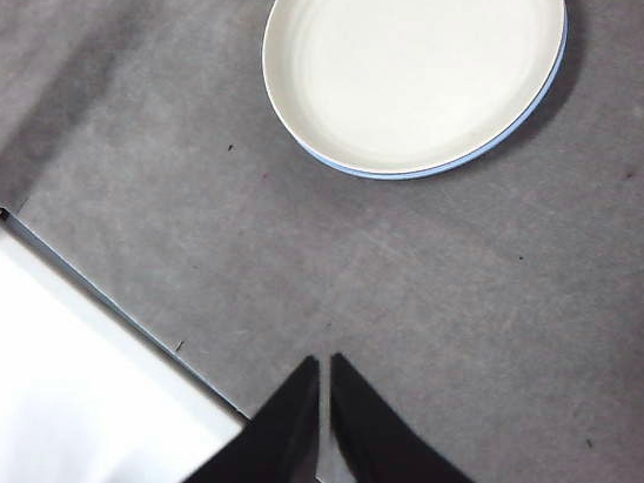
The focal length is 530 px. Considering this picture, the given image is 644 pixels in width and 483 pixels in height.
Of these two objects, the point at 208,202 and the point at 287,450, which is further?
the point at 208,202

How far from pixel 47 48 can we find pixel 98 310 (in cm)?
28.9

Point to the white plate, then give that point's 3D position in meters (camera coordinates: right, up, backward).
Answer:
[413,61], at (0.065, 0.128, -0.380)

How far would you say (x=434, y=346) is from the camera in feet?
1.061

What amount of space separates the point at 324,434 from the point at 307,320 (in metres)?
0.073

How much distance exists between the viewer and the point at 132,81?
47.7 centimetres

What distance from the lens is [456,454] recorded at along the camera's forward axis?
30.2 centimetres

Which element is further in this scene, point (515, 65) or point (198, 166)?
point (198, 166)

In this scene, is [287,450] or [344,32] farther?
[344,32]

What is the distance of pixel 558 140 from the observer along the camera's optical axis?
33.4cm

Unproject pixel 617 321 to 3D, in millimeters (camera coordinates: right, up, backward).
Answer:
(163, -44, -294)

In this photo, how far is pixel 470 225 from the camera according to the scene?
0.337 m

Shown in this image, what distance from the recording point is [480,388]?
0.308 metres

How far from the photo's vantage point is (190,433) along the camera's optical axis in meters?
0.359

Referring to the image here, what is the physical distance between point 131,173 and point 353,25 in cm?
21.7

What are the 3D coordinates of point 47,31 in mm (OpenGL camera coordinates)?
(-277, 213, -540)

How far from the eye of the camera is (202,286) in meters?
0.392

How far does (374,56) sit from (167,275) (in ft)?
0.740
